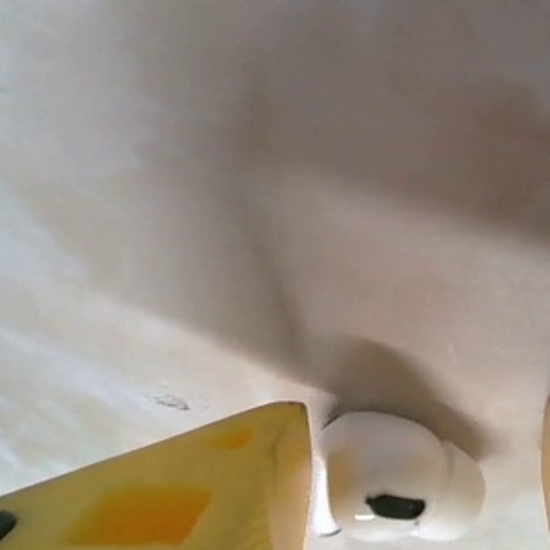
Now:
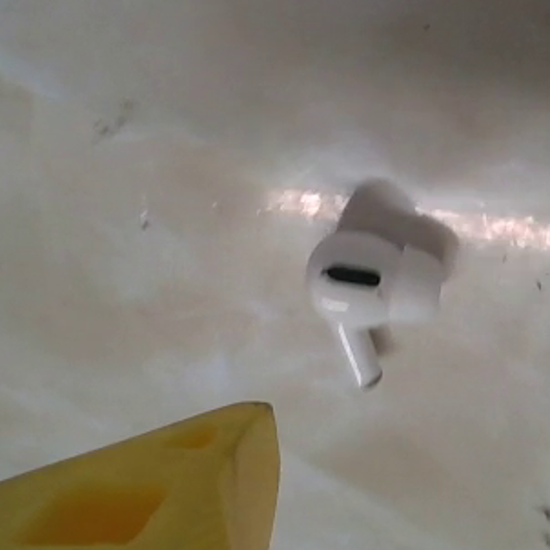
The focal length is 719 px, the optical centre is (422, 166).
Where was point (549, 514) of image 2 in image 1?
out of view
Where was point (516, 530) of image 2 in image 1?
out of view
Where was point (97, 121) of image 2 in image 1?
out of view
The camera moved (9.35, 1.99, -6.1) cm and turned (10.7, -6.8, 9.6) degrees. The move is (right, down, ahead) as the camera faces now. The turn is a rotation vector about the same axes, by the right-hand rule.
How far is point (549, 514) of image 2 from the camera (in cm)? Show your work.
Same point in image 1: out of view, so can't triangulate
Depth by eye ≈ 14.1 cm
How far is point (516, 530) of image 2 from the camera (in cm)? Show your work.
Same point in image 1: out of view, so can't triangulate
Depth by eye ≈ 14.6 cm
